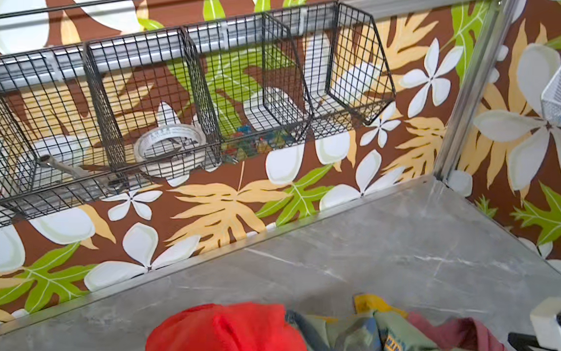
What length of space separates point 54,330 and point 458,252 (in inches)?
29.32

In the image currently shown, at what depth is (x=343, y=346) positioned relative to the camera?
356 mm

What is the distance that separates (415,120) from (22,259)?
2.604 feet

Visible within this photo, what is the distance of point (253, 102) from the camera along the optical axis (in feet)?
1.795

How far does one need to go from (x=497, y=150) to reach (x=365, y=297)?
438 millimetres

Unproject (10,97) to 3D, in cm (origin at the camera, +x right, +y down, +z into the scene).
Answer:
(-33.8, -9.1, 38.5)

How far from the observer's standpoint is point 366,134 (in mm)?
706

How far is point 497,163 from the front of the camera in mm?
756

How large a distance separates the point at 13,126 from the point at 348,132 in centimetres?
55.5

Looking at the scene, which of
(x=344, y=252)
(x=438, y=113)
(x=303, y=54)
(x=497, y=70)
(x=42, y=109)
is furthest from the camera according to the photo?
(x=438, y=113)

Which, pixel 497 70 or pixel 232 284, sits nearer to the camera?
pixel 232 284

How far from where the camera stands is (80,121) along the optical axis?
44.0cm

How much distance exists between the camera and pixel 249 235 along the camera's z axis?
70.8 cm

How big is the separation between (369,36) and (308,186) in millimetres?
285

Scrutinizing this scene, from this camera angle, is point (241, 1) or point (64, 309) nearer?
point (241, 1)

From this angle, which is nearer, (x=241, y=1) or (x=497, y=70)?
(x=241, y=1)

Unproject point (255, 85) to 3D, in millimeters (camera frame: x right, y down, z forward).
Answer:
(-43, -133, 533)

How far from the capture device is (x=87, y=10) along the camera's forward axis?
37.8 cm

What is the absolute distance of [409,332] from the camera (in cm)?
37.1

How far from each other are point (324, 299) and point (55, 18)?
1.783 feet

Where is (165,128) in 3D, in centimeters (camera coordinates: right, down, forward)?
(-16.0, -6.0, 44.5)

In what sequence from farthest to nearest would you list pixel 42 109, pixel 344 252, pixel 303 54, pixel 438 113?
pixel 438 113 > pixel 344 252 > pixel 303 54 > pixel 42 109

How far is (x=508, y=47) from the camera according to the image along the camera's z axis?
67.9 cm
